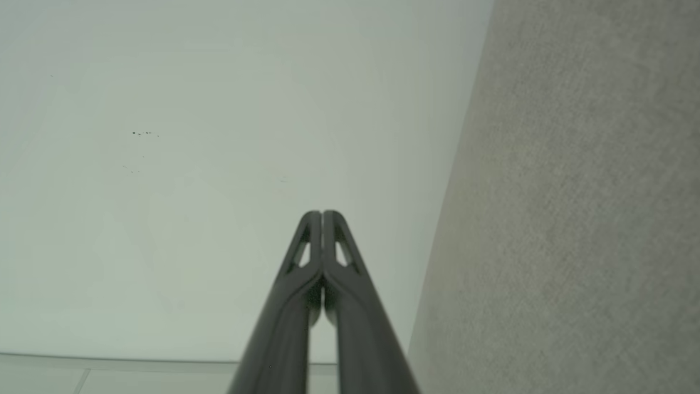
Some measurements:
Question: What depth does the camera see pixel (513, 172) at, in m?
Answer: 0.284

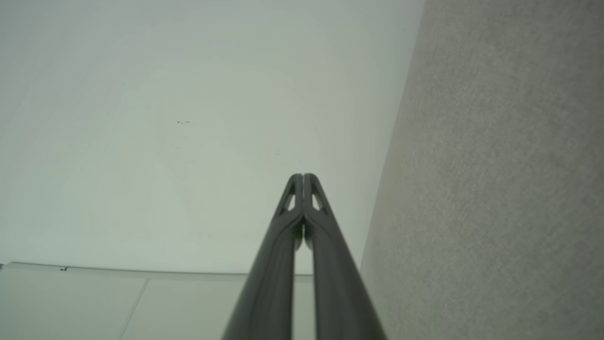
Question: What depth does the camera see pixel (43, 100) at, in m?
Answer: 0.596

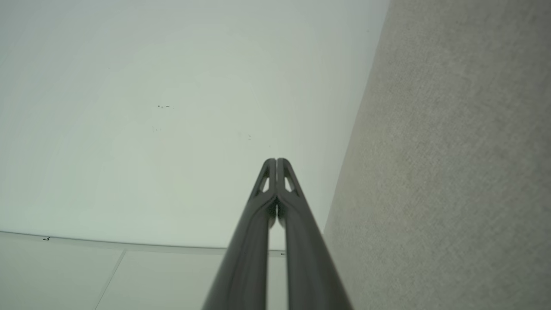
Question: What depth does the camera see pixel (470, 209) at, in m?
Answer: 0.151

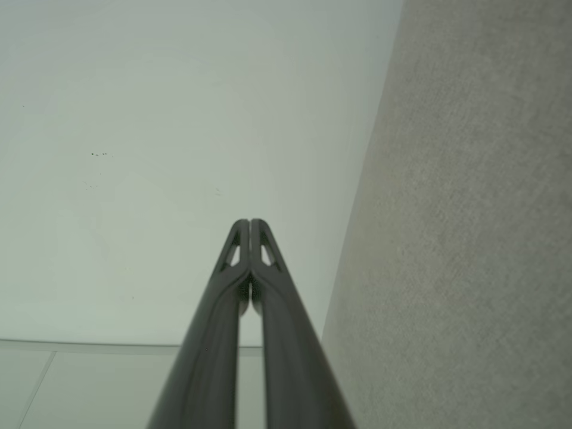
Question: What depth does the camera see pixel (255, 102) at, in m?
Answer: 0.556

